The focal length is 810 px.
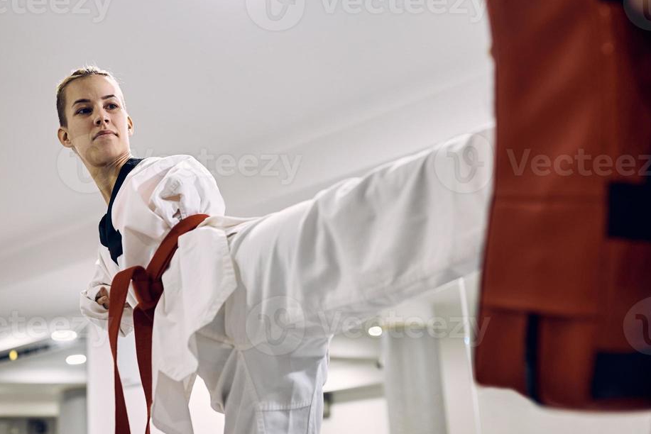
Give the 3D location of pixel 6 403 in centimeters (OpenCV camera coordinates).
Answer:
(-294, 172, 755)

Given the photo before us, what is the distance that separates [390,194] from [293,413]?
1.76ft

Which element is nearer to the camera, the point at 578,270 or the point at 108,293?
the point at 578,270

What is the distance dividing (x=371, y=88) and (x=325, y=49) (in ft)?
1.63

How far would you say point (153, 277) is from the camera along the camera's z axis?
139 cm

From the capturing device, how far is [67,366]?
712cm

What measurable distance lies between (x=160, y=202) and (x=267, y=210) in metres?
3.40

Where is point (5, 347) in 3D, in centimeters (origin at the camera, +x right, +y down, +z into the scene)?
(-297, 121, 756)

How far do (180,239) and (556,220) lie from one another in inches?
32.8

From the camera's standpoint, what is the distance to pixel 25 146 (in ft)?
13.6

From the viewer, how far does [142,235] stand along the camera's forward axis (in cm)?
144

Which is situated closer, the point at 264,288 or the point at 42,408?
the point at 264,288

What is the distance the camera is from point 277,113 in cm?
415

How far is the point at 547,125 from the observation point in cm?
64

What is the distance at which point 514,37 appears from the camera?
67cm

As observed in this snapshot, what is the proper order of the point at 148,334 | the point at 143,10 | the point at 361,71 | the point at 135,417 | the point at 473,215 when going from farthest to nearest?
the point at 135,417 → the point at 361,71 → the point at 143,10 → the point at 148,334 → the point at 473,215

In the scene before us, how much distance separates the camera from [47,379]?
23.8 ft

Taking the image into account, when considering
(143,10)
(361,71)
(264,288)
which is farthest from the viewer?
(361,71)

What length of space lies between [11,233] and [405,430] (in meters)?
3.00

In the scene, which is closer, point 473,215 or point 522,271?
point 522,271

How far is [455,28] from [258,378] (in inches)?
97.0

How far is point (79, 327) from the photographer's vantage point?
701cm

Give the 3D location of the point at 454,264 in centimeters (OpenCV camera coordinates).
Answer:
(14, 5, 91)
